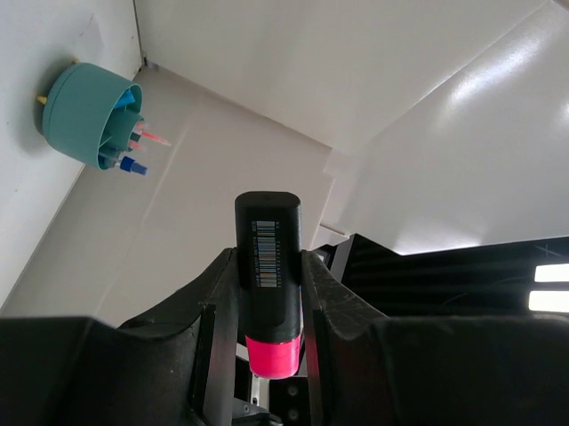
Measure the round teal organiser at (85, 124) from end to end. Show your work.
Real size ≈ 13.5 cm
Endpoints: (70, 155), (107, 71)
Size in pixels = √((107 - 70)² + (155 - 71)²) = 92 px
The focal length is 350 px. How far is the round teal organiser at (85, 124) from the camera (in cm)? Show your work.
Depth = focal length × real size / size in pixels = 350 × 13.5 / 92 = 51.4 cm
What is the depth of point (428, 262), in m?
2.99
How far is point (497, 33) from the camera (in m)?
0.49
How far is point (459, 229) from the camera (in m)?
1.22
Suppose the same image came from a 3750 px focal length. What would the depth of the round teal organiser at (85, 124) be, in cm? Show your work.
Depth = focal length × real size / size in pixels = 3750 × 13.5 / 92 = 550.3 cm
